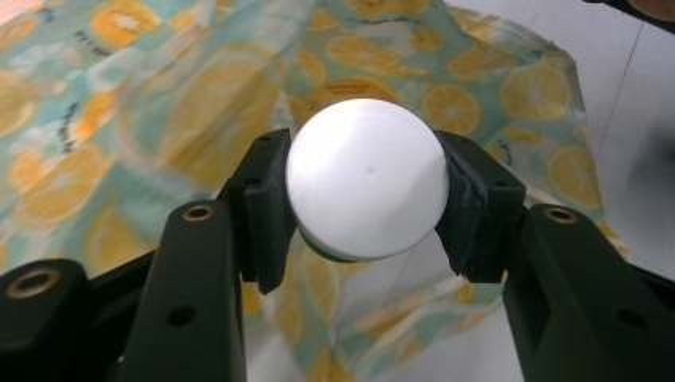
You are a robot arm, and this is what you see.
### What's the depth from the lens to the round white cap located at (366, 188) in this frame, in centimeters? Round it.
It's about 9 centimeters away.

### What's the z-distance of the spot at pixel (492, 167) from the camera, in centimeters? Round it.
8 centimeters from the camera.

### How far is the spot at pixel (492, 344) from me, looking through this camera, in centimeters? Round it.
It's about 21 centimeters away.

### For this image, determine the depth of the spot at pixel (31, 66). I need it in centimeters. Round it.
Close to 24 centimeters.

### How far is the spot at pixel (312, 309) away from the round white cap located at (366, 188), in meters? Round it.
Roughly 0.13 meters.

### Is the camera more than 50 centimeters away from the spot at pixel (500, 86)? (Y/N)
N

